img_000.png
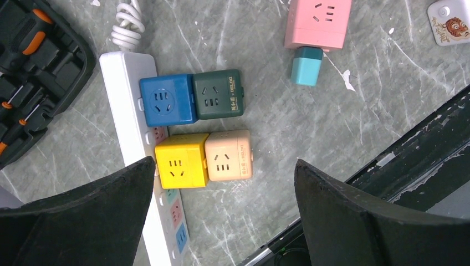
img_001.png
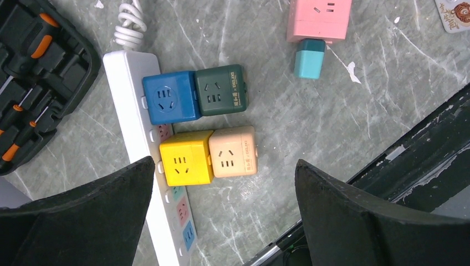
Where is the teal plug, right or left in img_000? right
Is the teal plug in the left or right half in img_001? right
